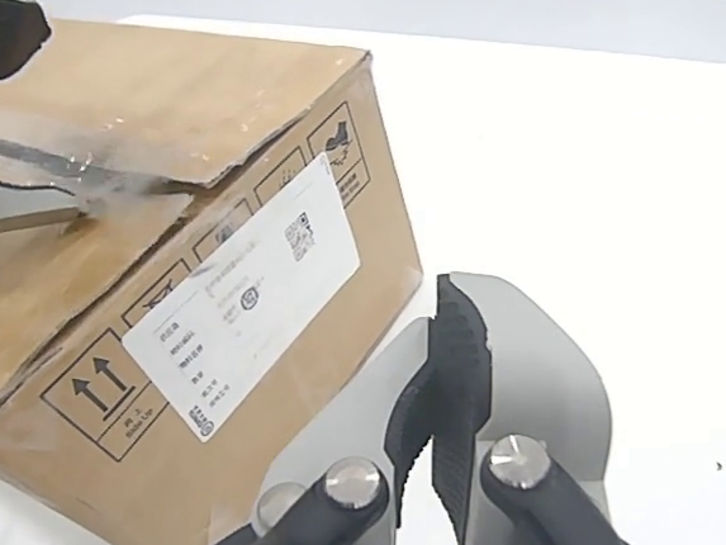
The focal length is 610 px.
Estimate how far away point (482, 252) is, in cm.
43.1
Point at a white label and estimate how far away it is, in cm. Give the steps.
Position in the image: (243, 306)
Edge pixels: (161, 392), (346, 218)
Apparent span = sqrt((346 - 161)**2 + (392 - 218)**2) = 254 px
True span ~ 12.6 cm
Distance = focal length * true span / apparent span = 610 * 12.6 / 254 = 30.3 cm
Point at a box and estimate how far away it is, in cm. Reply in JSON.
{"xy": [1, 344], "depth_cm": 21.1}
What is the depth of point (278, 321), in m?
0.30
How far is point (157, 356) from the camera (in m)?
0.25
